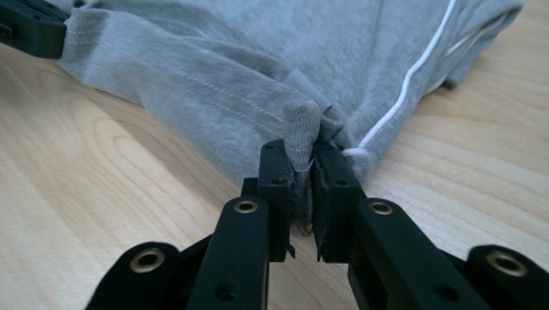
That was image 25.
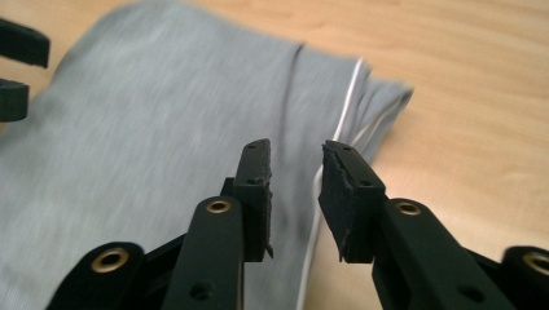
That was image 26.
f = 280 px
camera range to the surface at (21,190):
0.169 m
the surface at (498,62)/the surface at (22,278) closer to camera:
the surface at (22,278)
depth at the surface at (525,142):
0.170 m
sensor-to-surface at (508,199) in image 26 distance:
0.153 m
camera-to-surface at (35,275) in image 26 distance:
0.142 m
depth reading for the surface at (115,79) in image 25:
0.161 m
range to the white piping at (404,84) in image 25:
0.123 m
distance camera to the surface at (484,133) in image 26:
0.176 m
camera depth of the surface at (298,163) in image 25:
0.097 m
